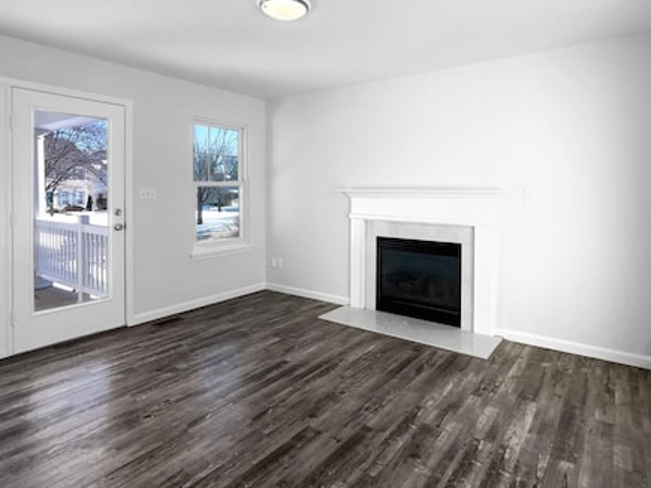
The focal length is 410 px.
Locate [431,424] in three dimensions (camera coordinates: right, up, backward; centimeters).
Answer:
(61, -100, -233)

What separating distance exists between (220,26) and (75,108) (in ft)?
5.48

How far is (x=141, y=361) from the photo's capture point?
333 cm

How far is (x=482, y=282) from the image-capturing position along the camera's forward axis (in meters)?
3.63

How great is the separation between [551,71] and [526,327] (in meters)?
2.16

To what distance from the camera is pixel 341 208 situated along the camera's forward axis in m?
4.69

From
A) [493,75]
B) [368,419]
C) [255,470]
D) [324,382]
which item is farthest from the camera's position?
[493,75]

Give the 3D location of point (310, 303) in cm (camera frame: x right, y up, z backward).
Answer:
(-15, -67, -484)

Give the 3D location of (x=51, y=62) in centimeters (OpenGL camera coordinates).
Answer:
(-226, 153, -347)

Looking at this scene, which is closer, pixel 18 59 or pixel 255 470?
pixel 255 470

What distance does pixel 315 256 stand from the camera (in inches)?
196

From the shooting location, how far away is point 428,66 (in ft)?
11.9

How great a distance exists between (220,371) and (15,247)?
1940mm

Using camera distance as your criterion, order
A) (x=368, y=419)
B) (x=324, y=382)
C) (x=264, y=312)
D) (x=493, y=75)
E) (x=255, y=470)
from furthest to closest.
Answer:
(x=264, y=312) > (x=493, y=75) > (x=324, y=382) > (x=368, y=419) > (x=255, y=470)

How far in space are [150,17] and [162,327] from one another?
8.97 ft

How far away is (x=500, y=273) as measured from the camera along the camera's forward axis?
140 inches

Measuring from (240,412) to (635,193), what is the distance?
10.2 feet

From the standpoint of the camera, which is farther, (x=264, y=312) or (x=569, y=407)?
(x=264, y=312)

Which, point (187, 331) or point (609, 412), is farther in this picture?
point (187, 331)

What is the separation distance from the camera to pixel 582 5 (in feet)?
7.59

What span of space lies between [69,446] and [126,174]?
2.51 m

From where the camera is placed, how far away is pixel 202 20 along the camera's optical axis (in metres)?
2.77

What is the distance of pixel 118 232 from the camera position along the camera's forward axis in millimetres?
4042
